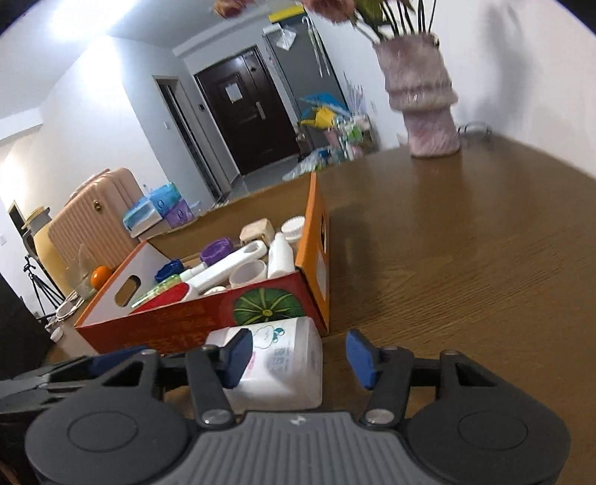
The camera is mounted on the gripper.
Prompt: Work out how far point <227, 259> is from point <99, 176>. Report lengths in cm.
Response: The distance is about 51.4 cm.

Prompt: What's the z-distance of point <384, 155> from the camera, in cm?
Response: Roughly 55.5 cm.

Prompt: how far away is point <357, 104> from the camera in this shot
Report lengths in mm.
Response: 2066 mm from the camera.

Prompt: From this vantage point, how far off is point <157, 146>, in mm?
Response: Looks like 2581 mm.

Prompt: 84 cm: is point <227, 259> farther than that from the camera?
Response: no

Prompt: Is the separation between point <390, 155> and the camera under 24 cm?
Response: no

